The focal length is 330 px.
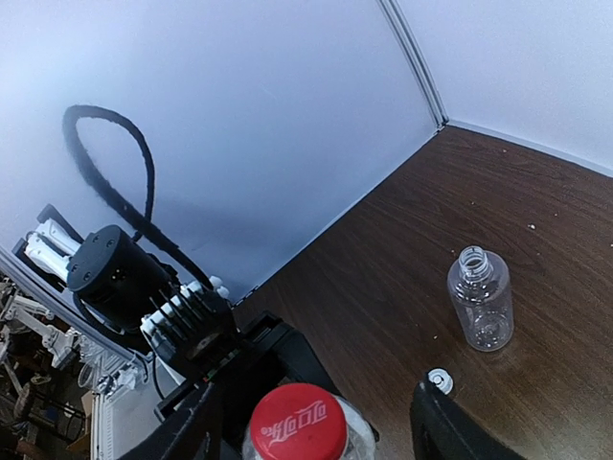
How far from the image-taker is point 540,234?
1.376 ft

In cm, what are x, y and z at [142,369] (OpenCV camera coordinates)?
(-43.2, 36.1, 70.1)

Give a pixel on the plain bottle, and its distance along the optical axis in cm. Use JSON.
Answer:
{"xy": [481, 300], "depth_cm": 28.7}

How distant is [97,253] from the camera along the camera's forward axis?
18.4 cm

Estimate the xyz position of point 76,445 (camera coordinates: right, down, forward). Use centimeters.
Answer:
(-116.0, 107.0, 105.6)

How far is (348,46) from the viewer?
24.74 inches

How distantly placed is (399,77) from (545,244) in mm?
515

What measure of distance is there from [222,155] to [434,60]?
525 millimetres

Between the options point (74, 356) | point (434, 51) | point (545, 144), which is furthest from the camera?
point (74, 356)

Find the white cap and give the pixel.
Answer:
[440, 380]

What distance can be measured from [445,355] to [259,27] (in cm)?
64.4

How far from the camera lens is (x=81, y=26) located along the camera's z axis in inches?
15.68

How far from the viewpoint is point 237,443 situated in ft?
0.48

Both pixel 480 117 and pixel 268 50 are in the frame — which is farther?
pixel 480 117

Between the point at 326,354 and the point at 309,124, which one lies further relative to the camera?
the point at 309,124

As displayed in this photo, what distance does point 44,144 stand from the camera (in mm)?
449

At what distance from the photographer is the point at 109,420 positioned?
0.64 metres

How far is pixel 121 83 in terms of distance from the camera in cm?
47.8

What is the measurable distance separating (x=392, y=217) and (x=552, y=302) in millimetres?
353

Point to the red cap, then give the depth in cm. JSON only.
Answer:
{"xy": [298, 424], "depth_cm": 8.0}
